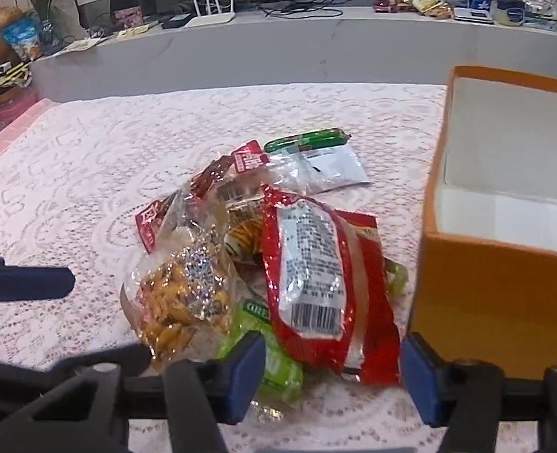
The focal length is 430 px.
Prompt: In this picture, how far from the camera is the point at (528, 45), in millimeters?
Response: About 1276 millimeters

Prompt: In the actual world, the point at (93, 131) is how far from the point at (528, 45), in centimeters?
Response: About 144.0 centimeters

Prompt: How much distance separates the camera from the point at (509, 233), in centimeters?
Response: About 31.0 centimeters

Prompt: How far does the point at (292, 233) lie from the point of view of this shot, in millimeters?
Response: About 224 millimeters

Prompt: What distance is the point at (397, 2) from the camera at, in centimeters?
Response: About 148.2 centimeters

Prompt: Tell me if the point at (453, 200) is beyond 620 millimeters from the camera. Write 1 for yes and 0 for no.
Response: 0

